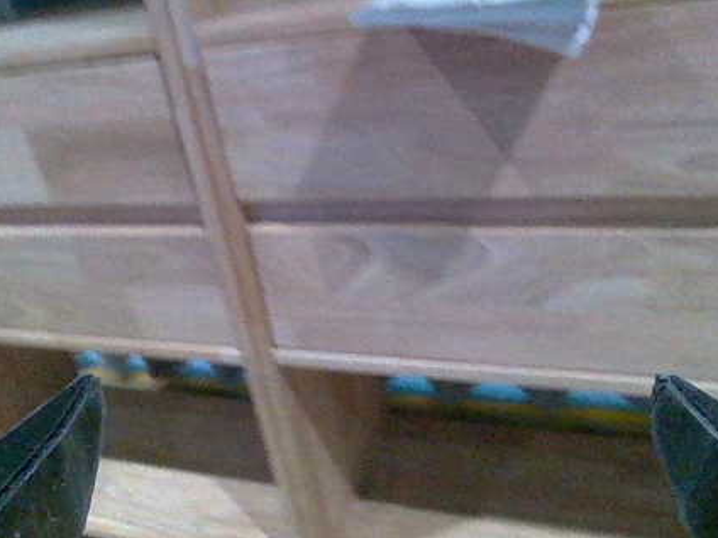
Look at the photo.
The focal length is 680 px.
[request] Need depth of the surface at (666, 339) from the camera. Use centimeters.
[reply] Its depth is about 52.1 cm.
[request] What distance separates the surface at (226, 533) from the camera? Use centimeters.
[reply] Maybe 90.6 cm.
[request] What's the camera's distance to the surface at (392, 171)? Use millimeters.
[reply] I'd say 512 mm.
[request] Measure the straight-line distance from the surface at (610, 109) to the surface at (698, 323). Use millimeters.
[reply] Approximately 180 mm.
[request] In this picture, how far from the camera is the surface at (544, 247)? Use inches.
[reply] The camera is 20.0 in from the surface at (544, 247).
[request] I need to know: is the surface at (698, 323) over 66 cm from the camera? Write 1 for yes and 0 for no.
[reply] 0
